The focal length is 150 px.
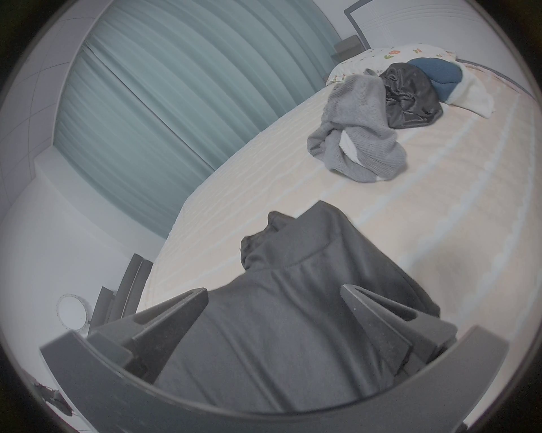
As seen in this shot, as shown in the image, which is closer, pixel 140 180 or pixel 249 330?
pixel 249 330

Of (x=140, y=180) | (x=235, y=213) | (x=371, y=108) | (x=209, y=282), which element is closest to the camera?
(x=371, y=108)

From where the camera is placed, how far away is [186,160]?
4.236ft

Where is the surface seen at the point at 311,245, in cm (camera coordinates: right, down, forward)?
(5.4, 3.8, 18.9)

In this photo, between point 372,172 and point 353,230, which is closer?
point 353,230

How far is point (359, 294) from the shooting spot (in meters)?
0.07

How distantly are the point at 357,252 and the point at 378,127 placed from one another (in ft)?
0.55

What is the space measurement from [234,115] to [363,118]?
1.25 m

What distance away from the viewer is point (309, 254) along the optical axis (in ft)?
0.60

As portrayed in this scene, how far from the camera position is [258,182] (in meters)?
0.43

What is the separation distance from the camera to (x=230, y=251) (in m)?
0.31

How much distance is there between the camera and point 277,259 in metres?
0.21

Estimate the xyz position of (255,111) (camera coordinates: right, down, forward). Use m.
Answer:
(-0.135, -0.892, 1.075)

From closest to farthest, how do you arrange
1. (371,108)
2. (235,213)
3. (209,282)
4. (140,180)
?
(371,108) < (209,282) < (235,213) < (140,180)

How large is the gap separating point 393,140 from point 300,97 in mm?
1271

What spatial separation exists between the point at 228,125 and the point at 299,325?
1.42 meters

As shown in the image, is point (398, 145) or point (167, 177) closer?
point (398, 145)

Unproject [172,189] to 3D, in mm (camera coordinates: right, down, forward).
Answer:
(-1149, -322, 1501)

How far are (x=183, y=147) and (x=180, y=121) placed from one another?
247 mm

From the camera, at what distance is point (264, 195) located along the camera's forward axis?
359mm

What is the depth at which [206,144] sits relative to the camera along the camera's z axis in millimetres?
1217

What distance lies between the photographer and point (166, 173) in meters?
1.36

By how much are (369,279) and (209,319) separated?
0.860ft
